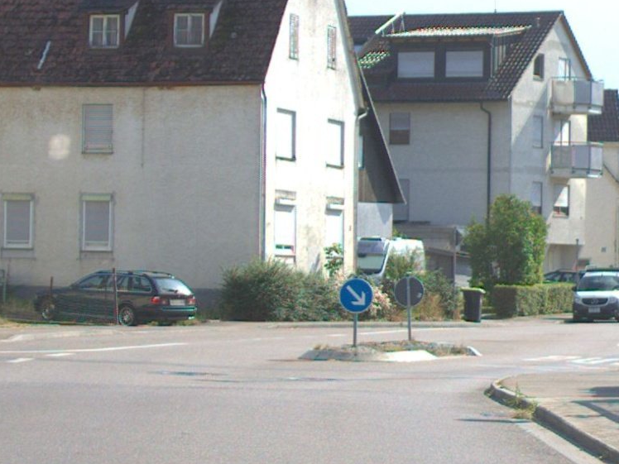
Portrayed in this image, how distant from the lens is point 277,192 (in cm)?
7988

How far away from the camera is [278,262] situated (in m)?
78.0

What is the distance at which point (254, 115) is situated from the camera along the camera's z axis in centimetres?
8011

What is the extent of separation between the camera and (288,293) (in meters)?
77.3

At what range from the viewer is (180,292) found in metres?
73.8
